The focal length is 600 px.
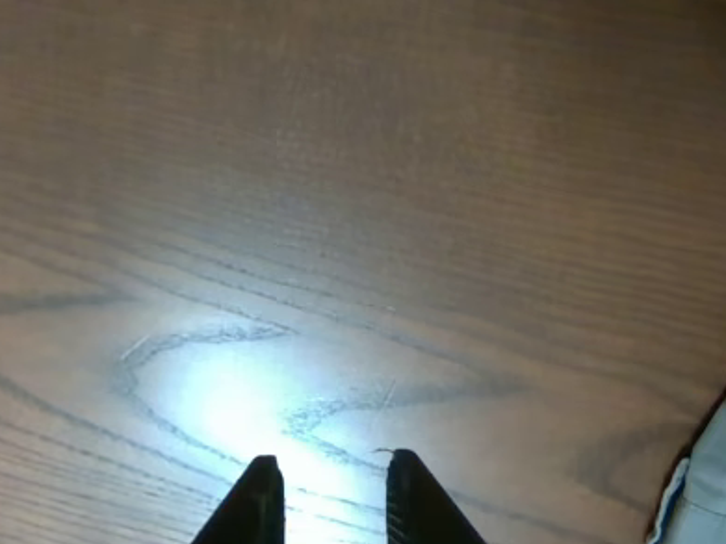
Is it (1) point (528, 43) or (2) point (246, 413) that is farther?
(2) point (246, 413)

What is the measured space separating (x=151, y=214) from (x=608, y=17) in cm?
22.4

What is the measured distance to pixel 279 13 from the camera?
0.272 meters

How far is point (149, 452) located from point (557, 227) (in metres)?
0.230

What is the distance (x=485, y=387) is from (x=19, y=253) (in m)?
0.240

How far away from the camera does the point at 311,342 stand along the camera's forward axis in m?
0.291

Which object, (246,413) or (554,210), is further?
(246,413)

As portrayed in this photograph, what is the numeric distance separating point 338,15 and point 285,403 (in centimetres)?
18.4

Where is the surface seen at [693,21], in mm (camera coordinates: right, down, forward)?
(140, -106, 262)

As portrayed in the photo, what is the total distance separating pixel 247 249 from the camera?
0.287m

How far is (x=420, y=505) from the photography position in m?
0.074

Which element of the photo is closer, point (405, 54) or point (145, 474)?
point (405, 54)

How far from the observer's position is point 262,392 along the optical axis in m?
0.296

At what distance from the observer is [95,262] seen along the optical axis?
0.962ft

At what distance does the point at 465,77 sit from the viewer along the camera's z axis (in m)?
0.271

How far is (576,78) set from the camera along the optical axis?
268 mm

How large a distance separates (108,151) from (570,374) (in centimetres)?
24.4

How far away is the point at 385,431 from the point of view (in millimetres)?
294

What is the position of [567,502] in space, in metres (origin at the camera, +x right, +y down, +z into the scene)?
(0.098, 0.111, 0.292)

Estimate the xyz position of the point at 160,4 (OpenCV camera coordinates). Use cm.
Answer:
(-9.4, -12.4, 27.5)
